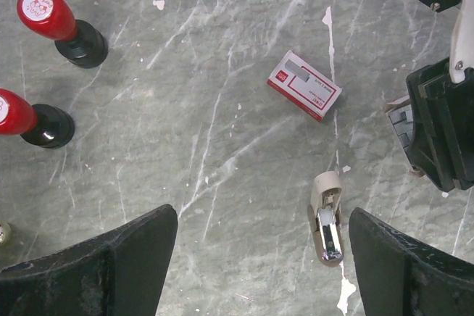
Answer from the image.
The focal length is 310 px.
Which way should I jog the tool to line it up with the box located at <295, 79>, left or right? Right, no doubt.
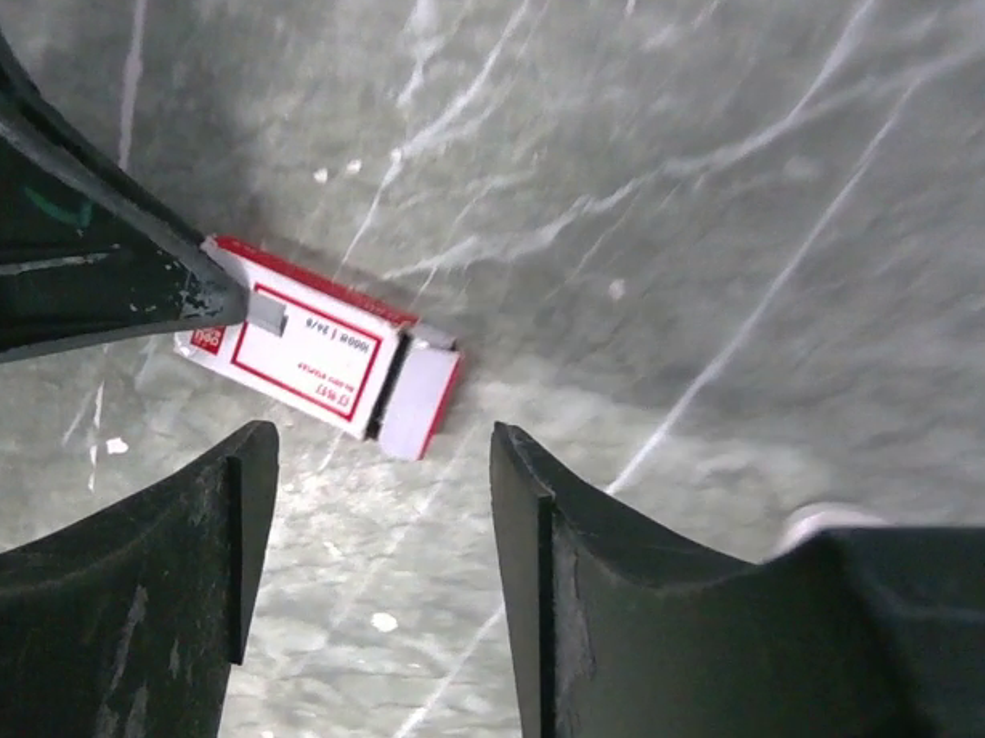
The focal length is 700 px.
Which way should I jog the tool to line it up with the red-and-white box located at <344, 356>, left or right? Left, no doubt.
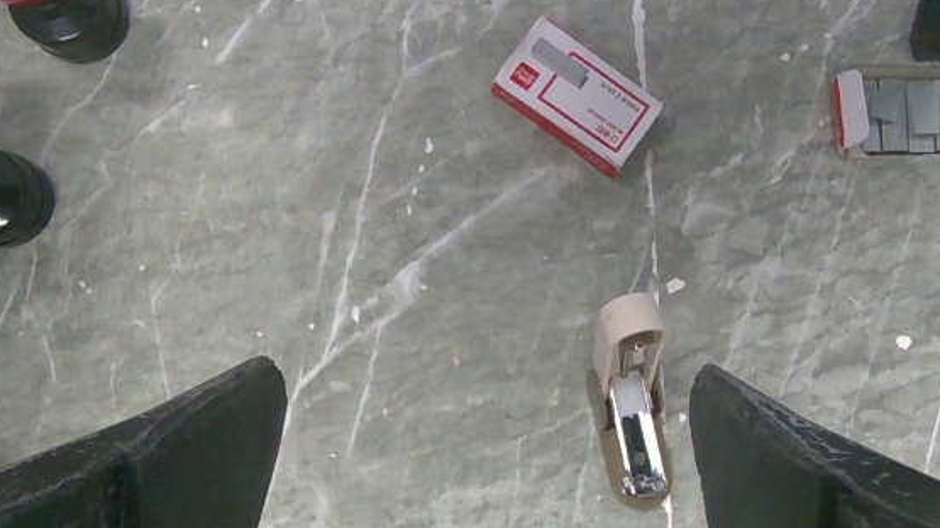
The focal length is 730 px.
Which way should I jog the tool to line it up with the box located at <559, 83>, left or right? Right, no doubt.
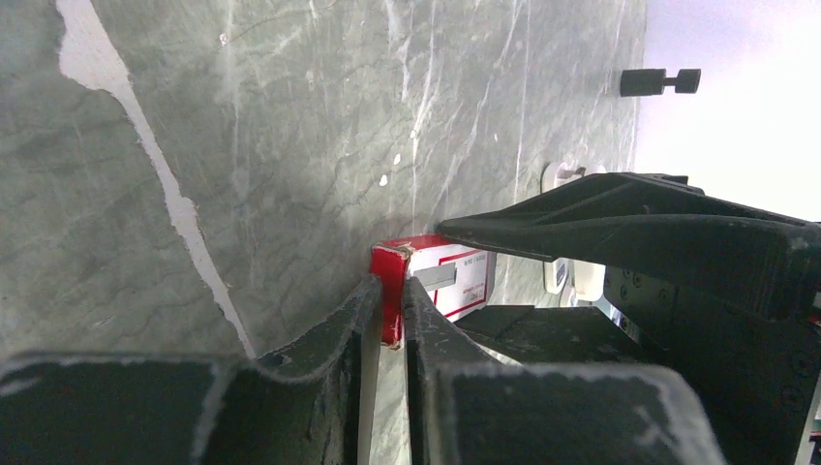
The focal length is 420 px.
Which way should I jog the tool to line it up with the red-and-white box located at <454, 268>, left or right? Right, no doubt.
